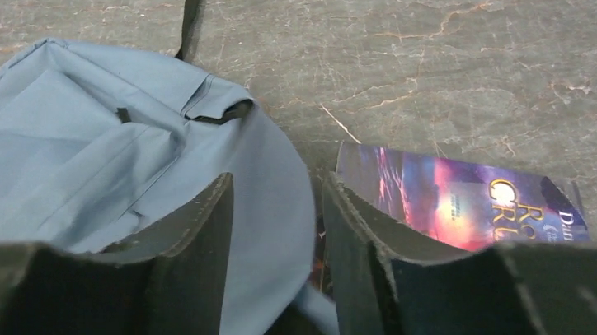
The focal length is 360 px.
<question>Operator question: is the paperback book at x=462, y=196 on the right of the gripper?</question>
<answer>Yep.</answer>
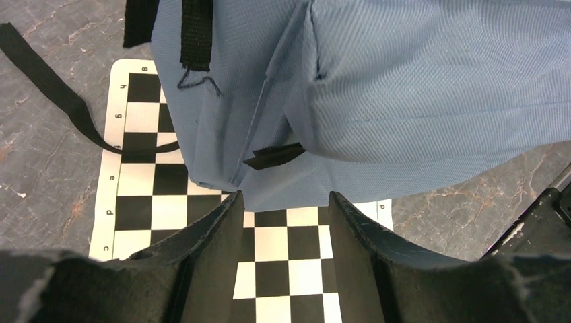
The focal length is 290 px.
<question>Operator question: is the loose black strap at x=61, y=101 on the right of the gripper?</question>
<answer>Nope.</answer>
